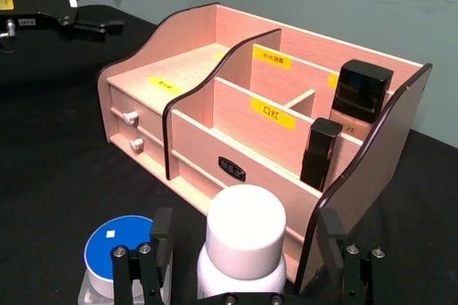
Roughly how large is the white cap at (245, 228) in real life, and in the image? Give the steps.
Physical size: about 4.0 cm
Edges: (243, 279), (247, 185)
Size in the image = sqrt((247 - 243)^2 + (279 - 185)^2) = 94 px
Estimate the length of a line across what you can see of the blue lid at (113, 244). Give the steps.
Physical size: about 4.9 cm
Edges: (89, 270), (140, 216)
Size in the image = sqrt((140 - 89)^2 + (270 - 216)^2) = 74 px
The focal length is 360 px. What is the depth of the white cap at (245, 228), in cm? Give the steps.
Depth = focal length * physical size / size in the image = 360 * 4.0 / 94 = 15.3 cm
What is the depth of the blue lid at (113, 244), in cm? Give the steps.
Depth = focal length * physical size / size in the image = 360 * 4.9 / 74 = 23.8 cm
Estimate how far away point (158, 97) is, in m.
0.367
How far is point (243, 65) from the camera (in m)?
0.389
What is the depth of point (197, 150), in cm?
32.5
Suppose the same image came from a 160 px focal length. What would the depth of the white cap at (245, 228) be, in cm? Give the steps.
Depth = focal length * physical size / size in the image = 160 * 4.0 / 94 = 6.8 cm
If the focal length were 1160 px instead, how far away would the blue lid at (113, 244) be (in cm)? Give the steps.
Depth = focal length * physical size / size in the image = 1160 * 4.9 / 74 = 76.8 cm
